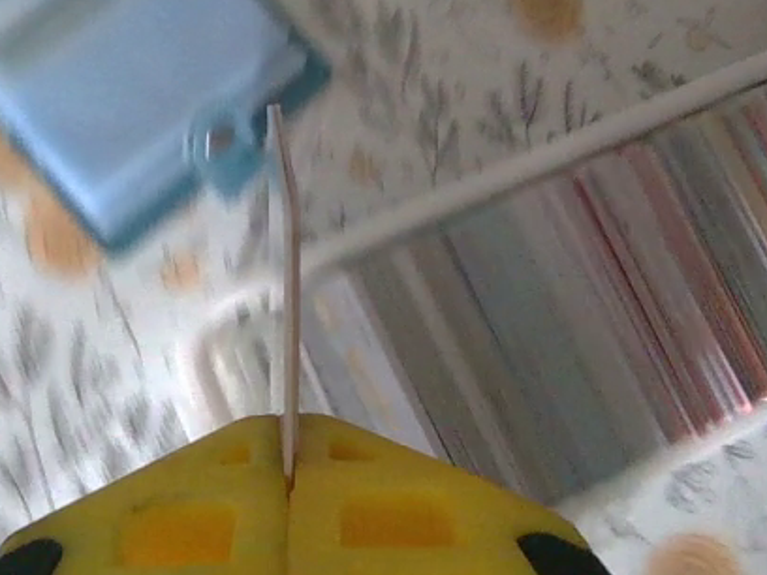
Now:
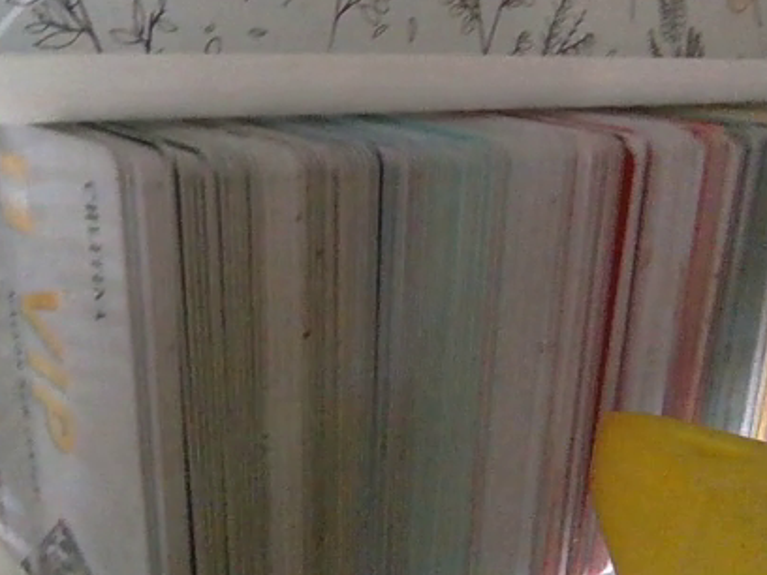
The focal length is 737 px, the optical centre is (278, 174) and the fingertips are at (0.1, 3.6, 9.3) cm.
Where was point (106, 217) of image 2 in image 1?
[354, 303]
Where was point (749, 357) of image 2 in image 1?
[753, 254]
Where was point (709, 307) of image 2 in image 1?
[693, 234]
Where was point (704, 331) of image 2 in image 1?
[700, 250]
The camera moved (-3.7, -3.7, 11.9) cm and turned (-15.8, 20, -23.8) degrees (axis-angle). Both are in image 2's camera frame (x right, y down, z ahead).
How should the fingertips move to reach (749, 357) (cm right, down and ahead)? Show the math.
Same point in image 1: (753, 254)
Lens distortion: small
With the camera's turn undone = (753, 254) rotated by (15.8, -20, 23.8) degrees = (424, 166)
Shift in x = 424 - 749 = -325 px
Pixels from centre = 424 - 278 = 146 px
Depth = (focal length · move right - pixels from centre · move ahead) / shift = (737 · (-3.7) - 146 · 11.9) / (-325) = (-2726.9 - 1737.4) / (-325) = -4464.3 / (-325) = 13.7 cm
Right of the camera ≈ 8.9 cm
Down from the camera ≈ 3.5 cm
Offset = (right, down, depth) - fingertips = (8.9, 3.5, 13.7) - (0.1, 3.6, 9.3) = (8.8, -0.1, 4.4) cm
Is that point where the fingertips would close? no
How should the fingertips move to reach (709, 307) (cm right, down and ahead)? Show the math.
Same point in image 1: (693, 234)
Lens distortion: small
With the camera's turn undone = (693, 234) rotated by (15.8, -20, 23.8) degrees = (391, 132)
Shift in x = 391 - 709 = -318 px
Pixels from centre = 391 - 278 = 113 px
Depth = (focal length · move right - pixels from centre · move ahead) / shift = (737 · (-3.7) - 113 · 11.9) / (-318) = (-2726.9 - 1344.7) / (-318) = -4071.6 / (-318) = 12.8 cm
Right of the camera = (x - centre x) · depth / focal length = (709 - 278) · 12.8 / 737 = 7.5 cm
Down from the camera = (y - centre y) · depth / focal length = (307 - 174) · 12.8 / 737 = 2.3 cm
Offset = (right, down, depth) - fingertips = (7.5, 2.3, 12.8) - (0.1, 3.6, 9.3) = (7.4, -1.3, 3.5) cm
Is that point where the fingertips would close? no
